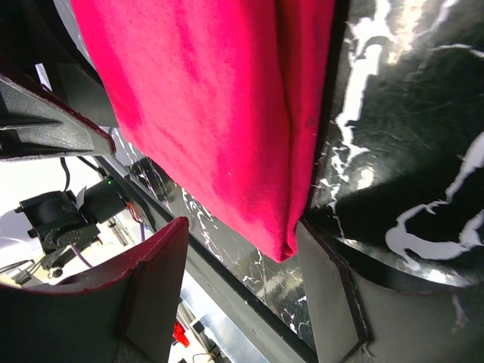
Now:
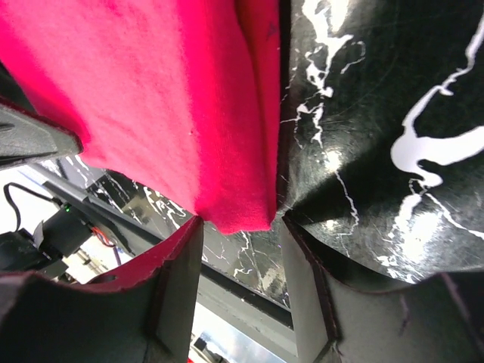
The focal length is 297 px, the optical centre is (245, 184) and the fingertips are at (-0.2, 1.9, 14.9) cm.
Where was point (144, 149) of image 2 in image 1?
[189, 163]
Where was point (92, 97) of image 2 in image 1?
[156, 112]
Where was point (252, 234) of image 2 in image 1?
[266, 255]
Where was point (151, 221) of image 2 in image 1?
[181, 213]
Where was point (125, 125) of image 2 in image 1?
[178, 141]
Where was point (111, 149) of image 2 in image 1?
[160, 151]
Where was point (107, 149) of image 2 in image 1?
[157, 150]
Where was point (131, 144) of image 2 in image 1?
[178, 155]
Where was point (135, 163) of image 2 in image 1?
[178, 169]
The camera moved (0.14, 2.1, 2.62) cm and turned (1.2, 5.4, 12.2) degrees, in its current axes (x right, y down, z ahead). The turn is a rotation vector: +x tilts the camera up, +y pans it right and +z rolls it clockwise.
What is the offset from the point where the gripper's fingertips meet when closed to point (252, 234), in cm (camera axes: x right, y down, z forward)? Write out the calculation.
Match in image 1: (266, 255)
Lens distortion: small
Without the rotation = (266, 255) rotated by (-1.2, -5.4, -12.2) degrees = (253, 258)
Shift in y = 258 - 234 = 24 px
Pixels from centre = 258 - 184 = 74 px
Depth = (focal length * move down - pixels from centre * move ahead) / shift = (297 * 2.1 - 74 * 2.62) / 24 = (623.7 - 193.88) / 24 = 429.82 / 24 = 17.9 cm
Right of the camera = (x - centre x) * depth / focal length = (252 - 245) * 17.9 / 297 = 0.4 cm
Down from the camera = (y - centre y) * depth / focal length = (234 - 184) * 17.9 / 297 = 3.0 cm
From the fingertips = (right, down, depth) - fingertips = (0.4, 3.0, 17.9) - (-0.2, 1.9, 14.9) = (0.6, 1.1, 3.0) cm
Between the fingers? no
